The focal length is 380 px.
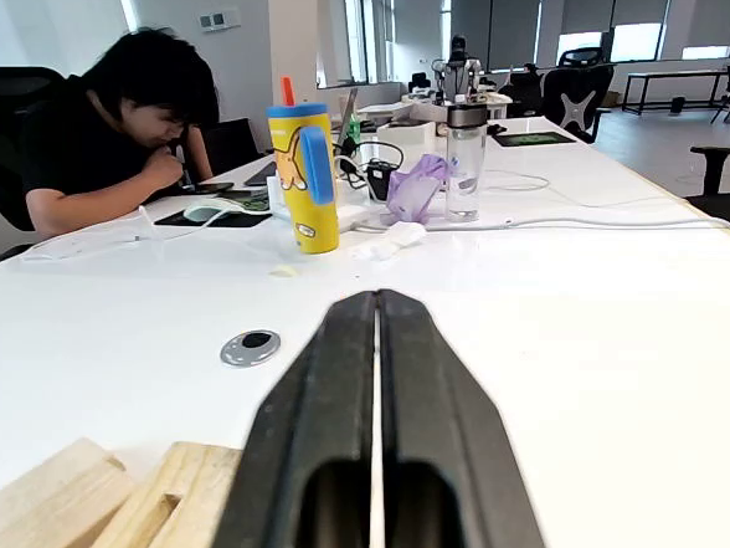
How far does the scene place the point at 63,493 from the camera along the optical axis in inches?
7.85

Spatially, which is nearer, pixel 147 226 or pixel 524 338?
pixel 524 338

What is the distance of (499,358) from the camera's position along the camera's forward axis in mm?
297

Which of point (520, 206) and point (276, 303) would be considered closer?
point (276, 303)

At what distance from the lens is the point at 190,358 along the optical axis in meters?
0.329

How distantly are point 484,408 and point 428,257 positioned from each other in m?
0.418

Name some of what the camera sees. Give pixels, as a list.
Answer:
- round cable grommet (251, 347)

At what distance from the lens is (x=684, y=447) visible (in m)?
0.215

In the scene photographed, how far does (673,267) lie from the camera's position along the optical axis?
1.311 ft

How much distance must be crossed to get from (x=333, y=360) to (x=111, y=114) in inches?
40.95

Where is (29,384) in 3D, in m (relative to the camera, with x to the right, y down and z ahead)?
(-0.285, 0.094, 0.314)

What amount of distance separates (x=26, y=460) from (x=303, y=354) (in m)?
0.295

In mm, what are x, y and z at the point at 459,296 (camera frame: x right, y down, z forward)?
(97, 23, 384)

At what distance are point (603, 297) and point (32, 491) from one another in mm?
453

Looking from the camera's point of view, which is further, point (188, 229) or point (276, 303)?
point (188, 229)

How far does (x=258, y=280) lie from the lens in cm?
45.4

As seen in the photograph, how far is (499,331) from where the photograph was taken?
32.8 cm

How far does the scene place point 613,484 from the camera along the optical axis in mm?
201
